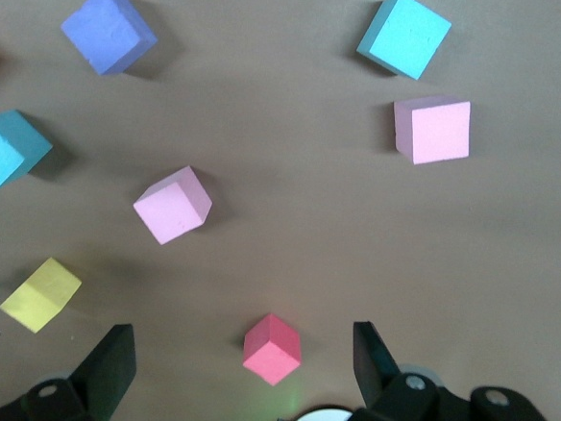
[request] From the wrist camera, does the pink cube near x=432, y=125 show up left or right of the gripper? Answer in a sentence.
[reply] The pink cube near x=432, y=125 is positioned to the gripper's right.
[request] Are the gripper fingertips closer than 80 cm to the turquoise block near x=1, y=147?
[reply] Yes
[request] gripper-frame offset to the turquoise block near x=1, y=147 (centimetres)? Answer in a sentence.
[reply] Measured from the fingertips in gripper coordinates, the turquoise block near x=1, y=147 lies 28.6 cm to the left, 8.0 cm up and 26.1 cm forward.
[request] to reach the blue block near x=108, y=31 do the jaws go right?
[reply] No
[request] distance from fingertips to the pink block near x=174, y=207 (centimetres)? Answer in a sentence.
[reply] The pink block near x=174, y=207 is located 29.0 cm from the end effector's fingertips.
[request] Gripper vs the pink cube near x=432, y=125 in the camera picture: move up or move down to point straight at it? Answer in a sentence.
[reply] In the wrist camera image, pointing straight at the pink cube near x=432, y=125 requires the gripper to move up.
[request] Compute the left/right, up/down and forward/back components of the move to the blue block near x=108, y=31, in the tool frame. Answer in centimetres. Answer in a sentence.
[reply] In the end effector's frame, the offset from the fingertips to the blue block near x=108, y=31 is 14.8 cm to the left, 19.5 cm up and 23.0 cm forward.
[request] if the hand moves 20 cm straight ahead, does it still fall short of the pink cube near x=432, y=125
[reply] Yes
